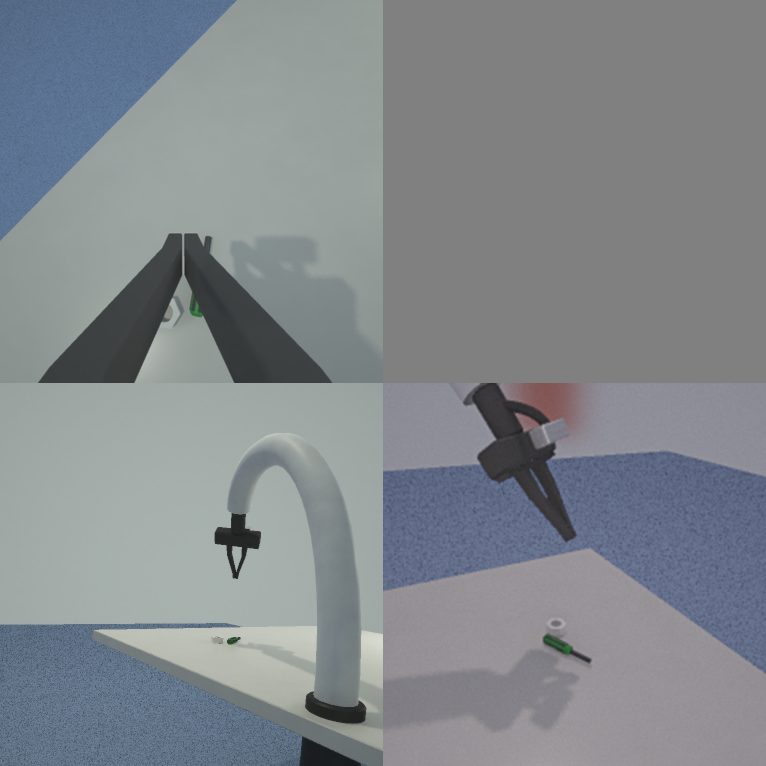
**Need the closer of the surface at 75,53 and the surface at 206,347 to the camera. Answer in JSON.**
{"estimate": "surface at 206,347"}

**How far from the surface at 206,347 is the surface at 257,263? [m] Answer in JSON.**
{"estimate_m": 0.118}

**distance from camera to the surface at 257,263? [m] Answer in JSON.**
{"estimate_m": 0.323}

**I need to know: is the nut at 175,317 over 0.6m from the camera? Answer in JSON.**
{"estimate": false}

**Depth check: which is nearer the camera, the surface at 6,324 or the surface at 20,175? Answer in JSON.**
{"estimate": "surface at 6,324"}

**The surface at 221,367 is how far from the camera? [m] Answer in JSON.**
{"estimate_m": 0.277}

